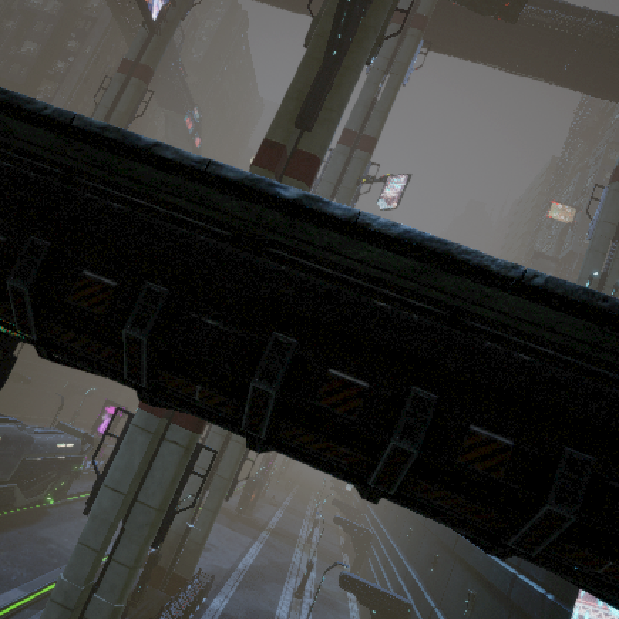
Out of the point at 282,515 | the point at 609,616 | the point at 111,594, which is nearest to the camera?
the point at 609,616

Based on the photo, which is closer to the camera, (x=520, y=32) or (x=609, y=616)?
(x=609, y=616)

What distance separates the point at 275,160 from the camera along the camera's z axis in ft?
53.1

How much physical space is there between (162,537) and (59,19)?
64005 millimetres

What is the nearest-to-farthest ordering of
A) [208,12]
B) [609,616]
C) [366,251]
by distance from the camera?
[366,251] → [609,616] → [208,12]

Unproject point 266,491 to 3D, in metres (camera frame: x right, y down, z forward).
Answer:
(-6.71, 28.17, 67.01)

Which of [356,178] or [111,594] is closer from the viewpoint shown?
[111,594]

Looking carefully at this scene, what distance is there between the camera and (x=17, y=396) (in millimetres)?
47345

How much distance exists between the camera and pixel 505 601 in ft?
44.2

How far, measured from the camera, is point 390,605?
20.7 m

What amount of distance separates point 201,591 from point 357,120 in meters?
27.9

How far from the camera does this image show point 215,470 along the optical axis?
23.4 m

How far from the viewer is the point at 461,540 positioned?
724 inches

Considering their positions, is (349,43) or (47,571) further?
(47,571)

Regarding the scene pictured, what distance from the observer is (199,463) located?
77.3 ft

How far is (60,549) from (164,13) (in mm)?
33767

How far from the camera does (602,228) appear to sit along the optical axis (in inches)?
1048

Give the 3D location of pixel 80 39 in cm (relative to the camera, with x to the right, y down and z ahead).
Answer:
(-2754, -3181, 5684)

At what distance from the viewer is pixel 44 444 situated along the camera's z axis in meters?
28.8

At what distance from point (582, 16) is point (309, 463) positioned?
1521 inches

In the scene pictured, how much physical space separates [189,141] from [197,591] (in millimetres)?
53049

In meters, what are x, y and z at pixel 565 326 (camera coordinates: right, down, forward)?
(2.14, 0.17, 3.94)

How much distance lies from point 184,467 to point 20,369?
1673 inches
